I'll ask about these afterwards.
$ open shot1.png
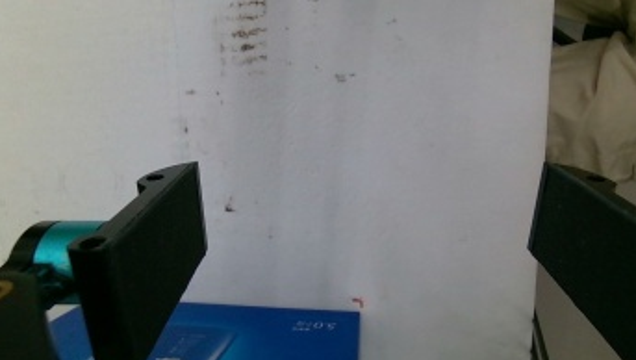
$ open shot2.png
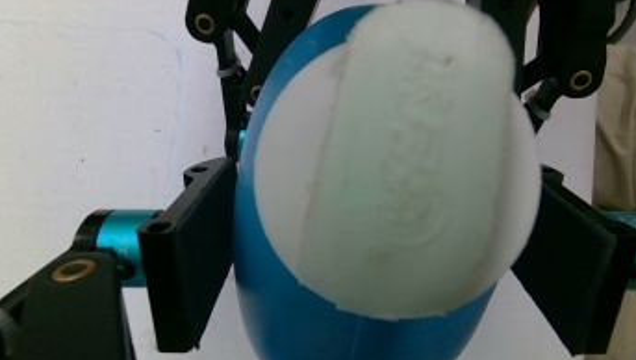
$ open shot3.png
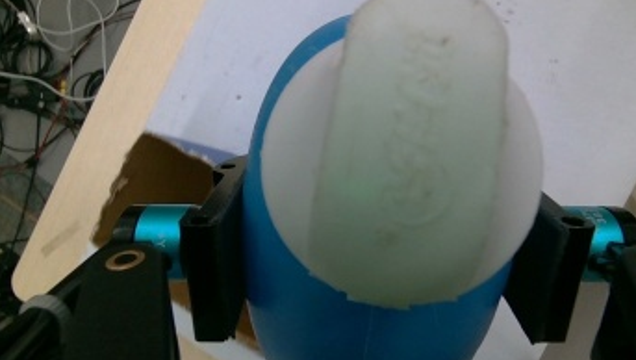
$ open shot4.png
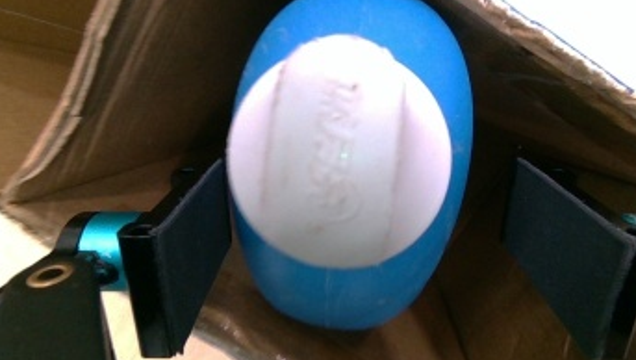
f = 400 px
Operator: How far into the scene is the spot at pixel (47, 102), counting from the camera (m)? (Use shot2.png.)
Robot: 0.309 meters
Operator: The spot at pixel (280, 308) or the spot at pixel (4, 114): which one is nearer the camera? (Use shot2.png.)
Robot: the spot at pixel (280, 308)
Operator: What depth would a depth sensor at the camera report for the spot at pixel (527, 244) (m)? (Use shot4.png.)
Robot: 0.091 meters
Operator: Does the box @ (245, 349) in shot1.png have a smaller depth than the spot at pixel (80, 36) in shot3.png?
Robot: yes
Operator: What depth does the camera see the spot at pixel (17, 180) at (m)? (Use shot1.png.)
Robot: 0.370 meters
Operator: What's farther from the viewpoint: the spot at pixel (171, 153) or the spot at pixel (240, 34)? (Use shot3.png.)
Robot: the spot at pixel (240, 34)
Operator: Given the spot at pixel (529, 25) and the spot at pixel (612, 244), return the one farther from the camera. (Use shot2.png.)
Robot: the spot at pixel (529, 25)
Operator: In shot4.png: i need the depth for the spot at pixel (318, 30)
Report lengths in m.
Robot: 0.065 meters
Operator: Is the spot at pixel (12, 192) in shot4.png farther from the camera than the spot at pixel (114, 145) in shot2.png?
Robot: no
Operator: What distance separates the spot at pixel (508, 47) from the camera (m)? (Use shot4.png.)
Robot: 0.084 meters
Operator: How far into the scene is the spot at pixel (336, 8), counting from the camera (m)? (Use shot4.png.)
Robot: 0.067 meters
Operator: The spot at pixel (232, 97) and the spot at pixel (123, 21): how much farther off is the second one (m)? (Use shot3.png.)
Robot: 0.793 meters
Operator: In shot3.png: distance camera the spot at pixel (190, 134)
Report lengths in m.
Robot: 0.476 meters
